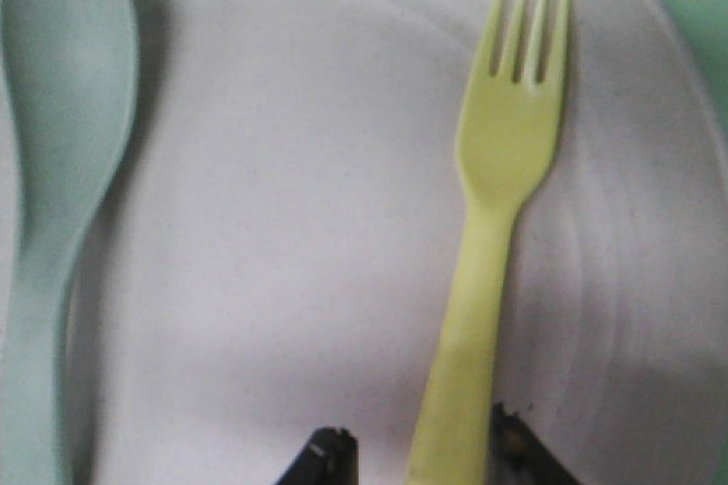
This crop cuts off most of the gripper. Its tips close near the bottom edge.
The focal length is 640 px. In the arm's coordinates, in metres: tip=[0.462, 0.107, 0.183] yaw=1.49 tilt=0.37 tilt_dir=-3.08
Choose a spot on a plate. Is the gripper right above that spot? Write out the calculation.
Plate: at (265, 269)
Where the gripper would land: (433, 421)
Error right in the picture ~ -0.044 m
Error up in the picture ~ 0.041 m
Picture right, in the arm's axes = (cos(yaw), sin(yaw)) = (cos(1.49), sin(1.49)) = (0.081, 0.997)
Picture up, in the arm's axes = (-sin(yaw), cos(yaw)) = (-0.997, 0.081)
Move = error right * picture right + error up * picture up = -0.044 * (0.081, 0.997) + 0.041 * (-0.997, 0.081) = (-0.044, -0.041) m
Target = tip + move = (0.462, 0.107) + (-0.044, -0.041) = (0.418, 0.066) m
Distance to move = sqrt((-0.044)**2 + (-0.041)**2) = 0.060 m
Lined up (within 0.02 m)? 0.060 >= 0.02, so no
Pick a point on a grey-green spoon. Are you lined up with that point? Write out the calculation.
Grey-green spoon: at (69, 51)
Where the gripper would land: (433, 421)
Error right in the picture ~ -0.093 m
Error up in the picture ~ 0.100 m
Picture right, in the arm's axes = (cos(yaw), sin(yaw)) = (cos(1.49), sin(1.49)) = (0.081, 0.997)
Picture up, in the arm's axes = (-sin(yaw), cos(yaw)) = (-0.997, 0.081)
Move = error right * picture right + error up * picture up = -0.093 * (0.081, 0.997) + 0.100 * (-0.997, 0.081) = (-0.107, -0.085) m
Target = tip + move = (0.462, 0.107) + (-0.107, -0.085) = (0.355, 0.022) m
Distance to move = sqrt((-0.107)**2 + (-0.085)**2) = 0.137 m
Lined up (within 0.02 m)? 0.137 >= 0.02, so no
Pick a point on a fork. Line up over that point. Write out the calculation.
Fork: at (511, 111)
Where the gripper would land: (433, 421)
Error right in the picture ~ 0.022 m
Error up in the picture ~ 0.079 m
Picture right, in the arm's axes = (cos(yaw), sin(yaw)) = (cos(1.49), sin(1.49)) = (0.081, 0.997)
Picture up, in the arm's axes = (-sin(yaw), cos(yaw)) = (-0.997, 0.081)
Move = error right * picture right + error up * picture up = 0.022 * (0.081, 0.997) + 0.079 * (-0.997, 0.081) = (-0.077, 0.028) m
Target = tip + move = (0.462, 0.107) + (-0.077, 0.028) = (0.385, 0.135) m
Distance to move = sqrt((-0.077)**2 + 0.028**2) = 0.082 m
Lined up before moving (within 0.02 m)? 0.082 >= 0.02, so no
